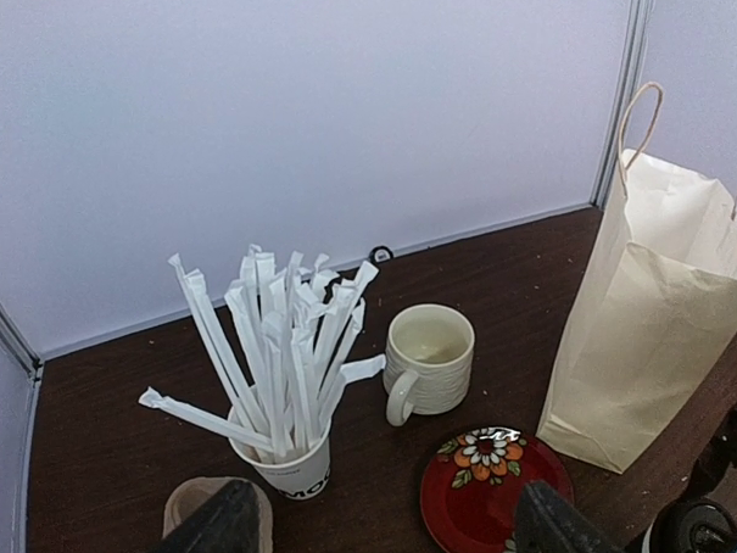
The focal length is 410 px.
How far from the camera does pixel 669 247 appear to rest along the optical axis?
0.369 m

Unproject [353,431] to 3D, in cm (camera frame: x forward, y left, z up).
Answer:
(42.6, 1.7, -16.9)

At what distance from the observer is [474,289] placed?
60.5 centimetres

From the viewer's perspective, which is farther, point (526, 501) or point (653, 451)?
point (653, 451)

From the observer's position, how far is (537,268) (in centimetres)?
63.9

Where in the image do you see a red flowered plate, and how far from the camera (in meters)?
(493,486), 0.359 meters

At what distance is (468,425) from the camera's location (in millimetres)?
425

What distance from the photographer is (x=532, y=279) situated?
0.620m

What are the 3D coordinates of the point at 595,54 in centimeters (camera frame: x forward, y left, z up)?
(62.3, -42.6, 43.0)

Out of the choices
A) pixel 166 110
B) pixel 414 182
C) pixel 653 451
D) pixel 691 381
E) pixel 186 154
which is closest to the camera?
pixel 691 381

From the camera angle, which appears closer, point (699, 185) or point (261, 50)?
point (699, 185)

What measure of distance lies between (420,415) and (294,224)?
1.098ft

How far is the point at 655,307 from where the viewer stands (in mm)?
238

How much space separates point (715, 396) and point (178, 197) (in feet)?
2.604

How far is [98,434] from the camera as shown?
16.27 inches

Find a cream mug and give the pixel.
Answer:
(429,355)

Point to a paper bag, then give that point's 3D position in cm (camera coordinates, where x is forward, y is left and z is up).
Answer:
(647,324), at (24.8, -20.2, -3.3)

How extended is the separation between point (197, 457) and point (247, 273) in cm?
24.0

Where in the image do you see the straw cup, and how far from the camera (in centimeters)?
[296, 469], 30.1 centimeters

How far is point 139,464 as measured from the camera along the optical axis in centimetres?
38.6

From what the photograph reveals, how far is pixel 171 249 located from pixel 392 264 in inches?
13.54
